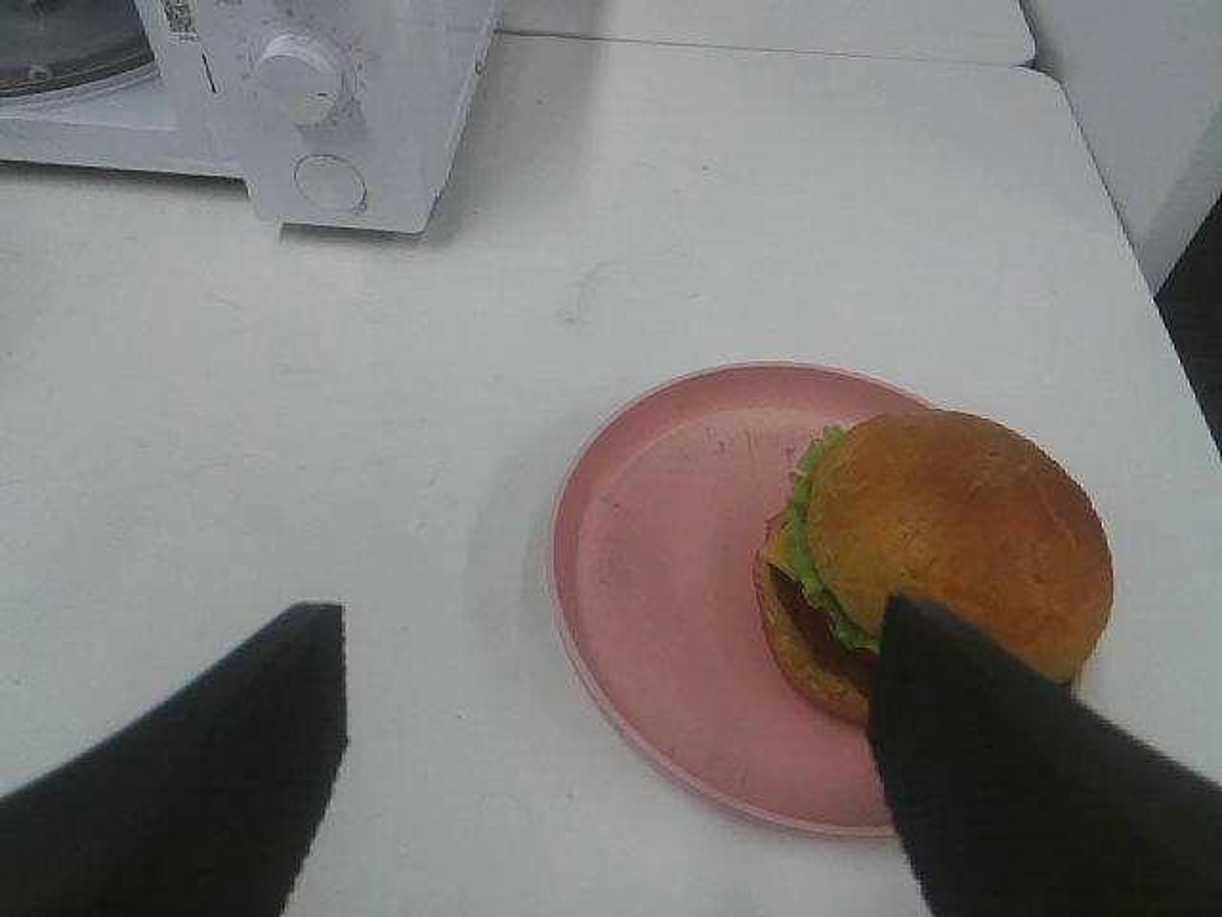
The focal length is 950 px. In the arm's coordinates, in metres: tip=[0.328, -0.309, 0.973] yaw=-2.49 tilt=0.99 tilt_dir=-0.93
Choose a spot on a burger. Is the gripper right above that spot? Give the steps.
Burger: pixel (936, 556)
Going straight down, the gripper lands: below the image
Offset right in the image ~ 0.111 m
Offset up in the image ~ 0.098 m
Image right, in the arm's axes = (cos(yaw), sin(yaw)) = (cos(-2.49), sin(-2.49)) = (-0.795, -0.606)
Image up, in the arm's axes = (-sin(yaw), cos(yaw)) = (0.606, -0.795)
Move = offset right * image right + offset up * image up = 0.111 * (-0.795, -0.606) + 0.098 * (0.606, -0.795) = (-0.029, -0.145) m
New position = tip + move = (0.328, -0.309) + (-0.029, -0.145) = (0.299, -0.454) m
Length of the move = sqrt((-0.029)**2 + (-0.145)**2) = 0.148 m
Lined up (within 0.02 m)? 0.148 >= 0.02, so no
